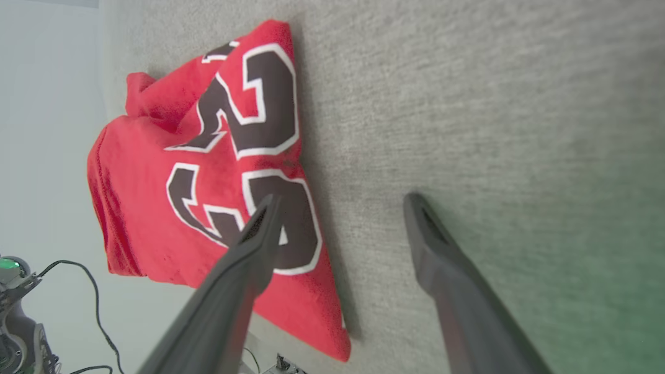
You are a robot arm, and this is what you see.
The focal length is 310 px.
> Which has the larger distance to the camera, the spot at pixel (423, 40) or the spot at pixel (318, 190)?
the spot at pixel (318, 190)
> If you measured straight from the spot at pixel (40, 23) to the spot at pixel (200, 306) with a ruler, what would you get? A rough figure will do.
about 1081 mm
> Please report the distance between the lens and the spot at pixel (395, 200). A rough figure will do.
about 101 mm
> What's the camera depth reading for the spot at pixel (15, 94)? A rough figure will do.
about 708 mm
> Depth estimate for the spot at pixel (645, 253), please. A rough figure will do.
about 59 mm
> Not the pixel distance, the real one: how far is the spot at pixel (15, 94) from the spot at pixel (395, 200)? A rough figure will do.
about 1024 mm
